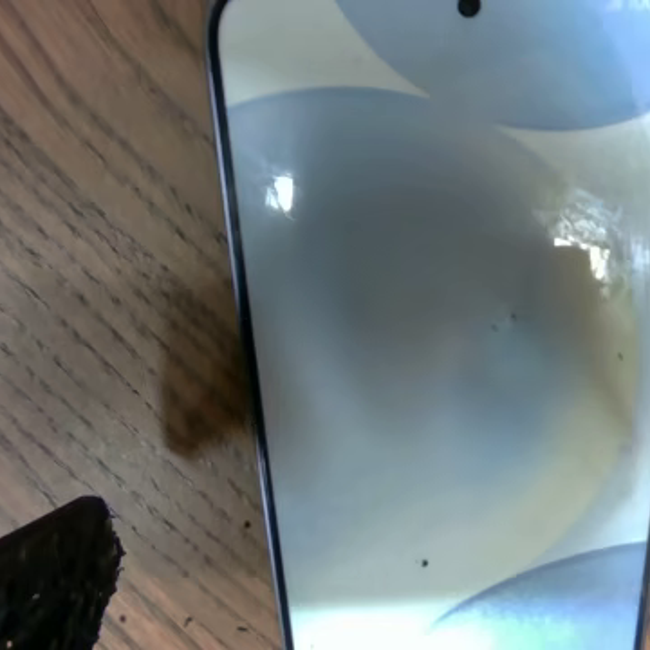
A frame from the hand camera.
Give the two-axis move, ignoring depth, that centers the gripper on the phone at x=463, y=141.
0.010 m right, then 0.058 m up.

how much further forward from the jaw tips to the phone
0.023 m.

